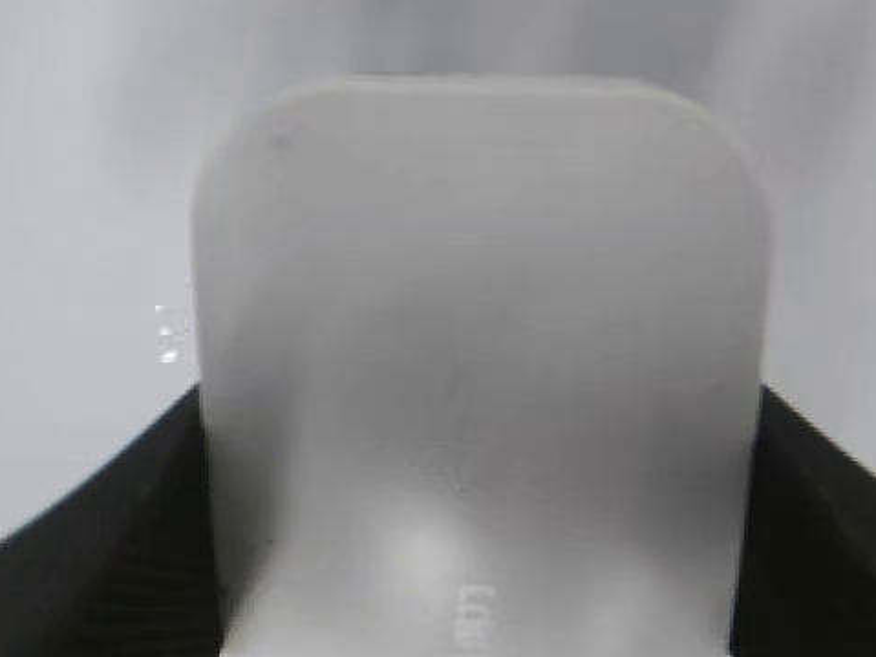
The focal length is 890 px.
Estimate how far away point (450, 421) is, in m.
0.107
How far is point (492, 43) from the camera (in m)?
0.167
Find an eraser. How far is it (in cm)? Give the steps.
Position in the image: (478, 352)
Edge pixels: (202, 396), (758, 396)
Size in the image = 758 - 202 = 556 px
Physical size: about 6.6 cm
Depth = focal length * physical size / size in the image = 890 * 6.6 / 556 = 10.6 cm
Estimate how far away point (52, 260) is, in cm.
17.2
